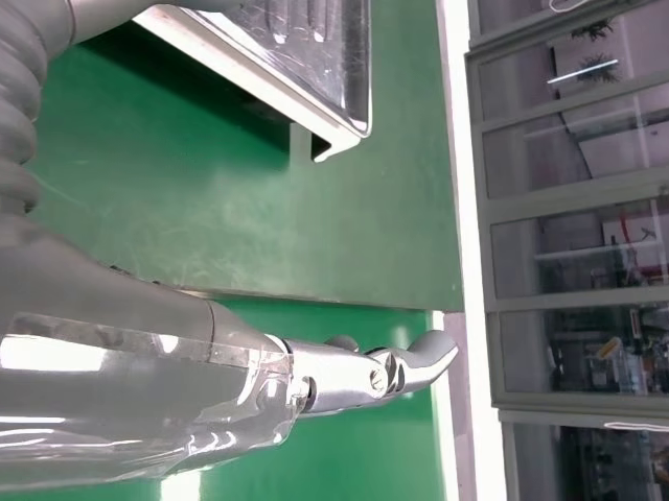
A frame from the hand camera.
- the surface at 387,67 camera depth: 0.61 m
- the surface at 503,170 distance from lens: 2.77 m
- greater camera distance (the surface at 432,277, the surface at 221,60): The surface at 432,277
